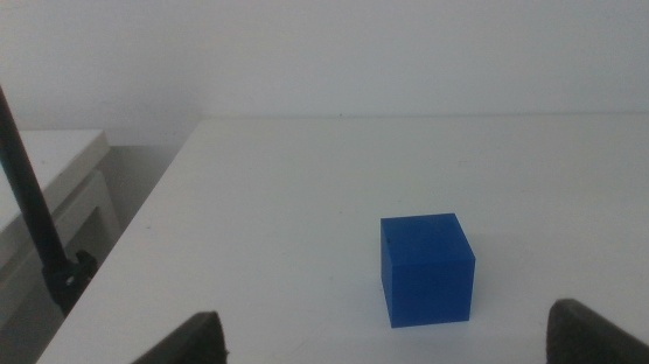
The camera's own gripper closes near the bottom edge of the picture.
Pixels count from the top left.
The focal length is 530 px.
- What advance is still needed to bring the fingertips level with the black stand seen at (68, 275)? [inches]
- Still 12.4 in.
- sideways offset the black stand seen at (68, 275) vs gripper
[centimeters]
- I'd say 27.0 cm to the left.
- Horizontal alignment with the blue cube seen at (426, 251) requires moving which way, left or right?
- From what I can see, right.
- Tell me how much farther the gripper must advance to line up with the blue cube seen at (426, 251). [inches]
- Roughly 7.3 in.
